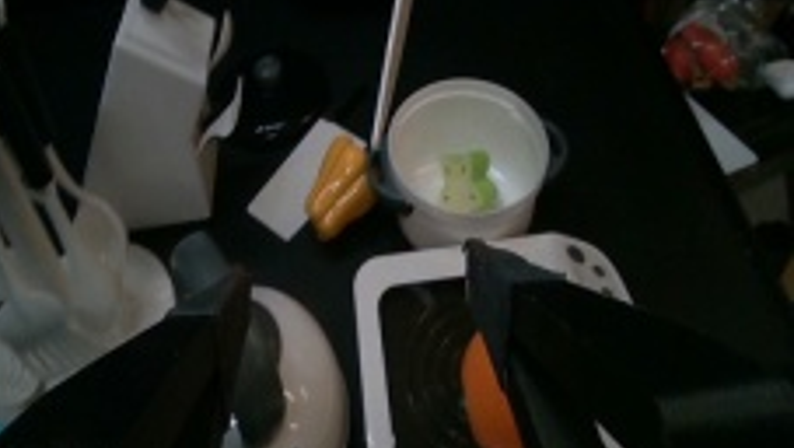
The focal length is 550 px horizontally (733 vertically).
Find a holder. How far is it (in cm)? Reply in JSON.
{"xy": [159, 96], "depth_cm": 43.1}
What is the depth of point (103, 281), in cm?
37.5
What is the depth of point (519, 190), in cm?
45.7
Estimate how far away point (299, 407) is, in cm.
31.2
